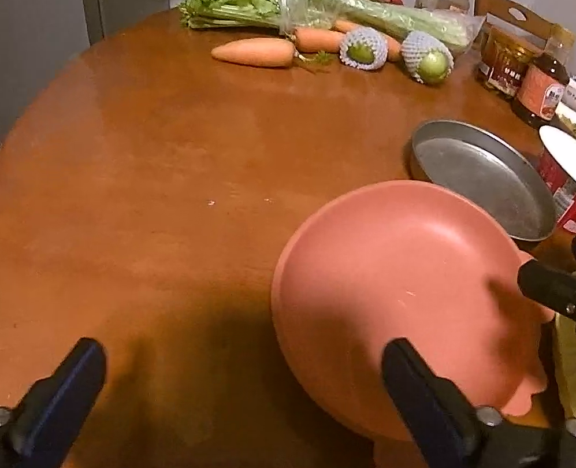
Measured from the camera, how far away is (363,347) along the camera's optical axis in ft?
0.52

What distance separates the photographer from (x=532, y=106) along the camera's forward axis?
1.212 feet

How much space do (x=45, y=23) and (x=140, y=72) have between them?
2.062ft

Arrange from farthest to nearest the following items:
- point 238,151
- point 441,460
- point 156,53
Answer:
point 156,53 → point 238,151 → point 441,460

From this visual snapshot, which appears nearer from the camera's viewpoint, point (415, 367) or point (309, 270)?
point (415, 367)

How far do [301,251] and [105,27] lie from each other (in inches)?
36.36

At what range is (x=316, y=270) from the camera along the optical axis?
170mm

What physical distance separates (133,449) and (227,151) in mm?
198

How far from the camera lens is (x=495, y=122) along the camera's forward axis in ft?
1.20

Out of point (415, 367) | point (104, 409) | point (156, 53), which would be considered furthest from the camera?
point (156, 53)

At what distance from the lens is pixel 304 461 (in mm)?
124

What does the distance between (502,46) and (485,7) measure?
34.94 inches

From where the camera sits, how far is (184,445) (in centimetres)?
12.1

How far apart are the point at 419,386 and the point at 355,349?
0.07m

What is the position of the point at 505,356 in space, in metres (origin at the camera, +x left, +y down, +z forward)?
(-0.113, 0.060, 0.149)

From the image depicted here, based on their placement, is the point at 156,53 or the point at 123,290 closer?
the point at 123,290

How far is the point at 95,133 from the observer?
0.24m

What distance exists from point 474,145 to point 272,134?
0.19 metres

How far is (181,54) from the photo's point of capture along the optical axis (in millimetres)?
363

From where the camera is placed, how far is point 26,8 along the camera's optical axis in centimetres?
56.4

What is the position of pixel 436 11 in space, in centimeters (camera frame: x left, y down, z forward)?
(-23.0, -32.6, 41.7)

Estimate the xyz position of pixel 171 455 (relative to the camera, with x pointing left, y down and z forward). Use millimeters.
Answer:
(45, 90, 117)

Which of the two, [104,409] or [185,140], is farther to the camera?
[185,140]
